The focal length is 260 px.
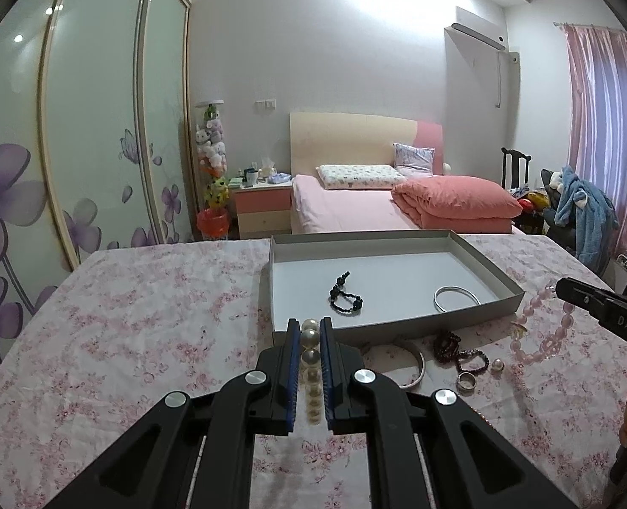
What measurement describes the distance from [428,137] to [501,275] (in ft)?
7.687

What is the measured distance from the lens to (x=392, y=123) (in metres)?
2.097

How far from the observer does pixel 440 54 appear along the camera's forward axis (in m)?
1.836

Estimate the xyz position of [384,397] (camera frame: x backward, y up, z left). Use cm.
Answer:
(-6.7, -4.2, -2.1)

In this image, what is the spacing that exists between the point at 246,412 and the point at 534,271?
0.546m

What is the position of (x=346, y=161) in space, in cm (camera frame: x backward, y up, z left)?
(-219.9, 81.7, -28.9)

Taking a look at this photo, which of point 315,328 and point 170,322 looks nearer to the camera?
point 315,328

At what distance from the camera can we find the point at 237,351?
0.799ft

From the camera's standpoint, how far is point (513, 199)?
1.200 m

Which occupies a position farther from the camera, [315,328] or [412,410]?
[315,328]

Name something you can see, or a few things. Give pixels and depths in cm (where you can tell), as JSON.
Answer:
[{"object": "silver bangle", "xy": [455, 297]}, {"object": "white pearl bracelet", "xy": [310, 359]}, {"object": "ring", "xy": [466, 382]}, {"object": "black bead bracelet", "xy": [344, 295]}, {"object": "grey tray", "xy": [395, 329], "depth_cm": 24.1}, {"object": "pale bangle", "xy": [417, 363]}]

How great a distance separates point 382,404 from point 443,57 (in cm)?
302.3

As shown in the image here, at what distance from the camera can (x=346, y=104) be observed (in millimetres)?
2038

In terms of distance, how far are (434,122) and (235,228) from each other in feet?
7.141

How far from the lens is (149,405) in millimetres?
172

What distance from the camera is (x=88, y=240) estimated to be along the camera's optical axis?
768 mm

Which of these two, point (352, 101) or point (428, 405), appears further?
point (352, 101)

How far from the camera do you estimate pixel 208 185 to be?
2.030 metres
